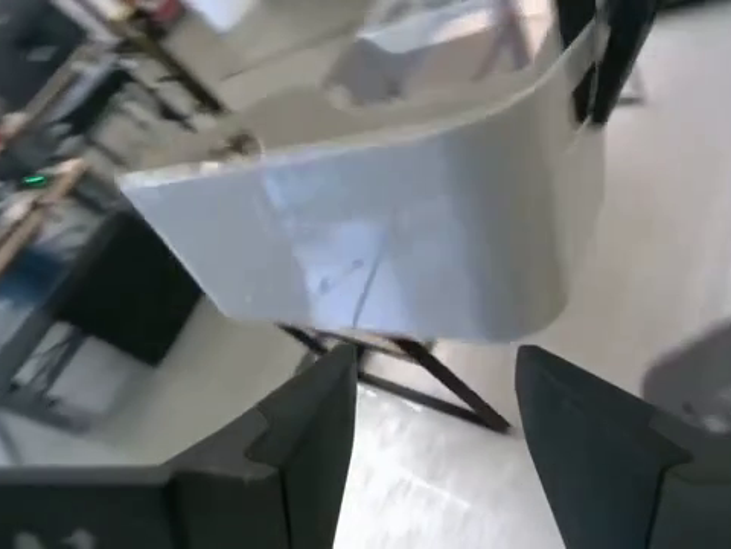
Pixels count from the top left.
Prompt: distance from camera to the point at (32, 60)?
A) 301.4 cm B) 190.0 cm
Response: A

Prompt: How far is the point at (715, 186) from where the picture was taken?
A) 25.2 cm B) 42.0 cm
Response: B

Prompt: Relative to the camera, is the point at (329, 427) farther off than the point at (716, 234)?
A) Yes B) No
Response: B

Prompt: How far does the point at (641, 392) lie from the point of view of this shot?
A) 23.4 cm B) 36.6 cm
Response: B

Prompt: What distance separates the point at (51, 131) from the camera?
A) 277.5 cm B) 1272.0 cm C) 129.6 cm D) 594.2 cm
Response: A

Prompt: distance camera the point at (90, 328)
A) 475.9 cm B) 975.6 cm C) 232.1 cm D) 113.2 cm
Response: C

Prompt: Distance between the point at (716, 234) and the point at (90, 328) please
A) 457.0 cm B) 249.0 cm
Response: B

